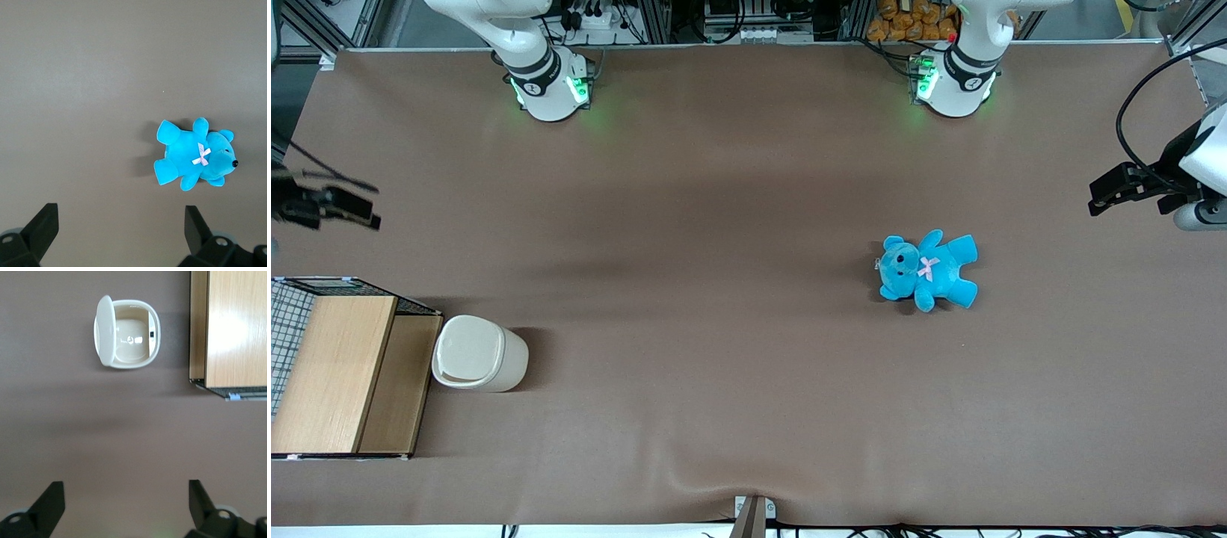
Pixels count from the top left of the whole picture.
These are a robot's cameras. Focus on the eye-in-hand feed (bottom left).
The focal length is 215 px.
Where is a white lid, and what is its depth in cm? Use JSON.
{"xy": [104, 330], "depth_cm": 41.8}
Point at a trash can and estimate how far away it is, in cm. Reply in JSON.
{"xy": [127, 334], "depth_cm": 54.9}
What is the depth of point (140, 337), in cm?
54.9
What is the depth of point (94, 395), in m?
0.59
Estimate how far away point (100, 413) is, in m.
0.60
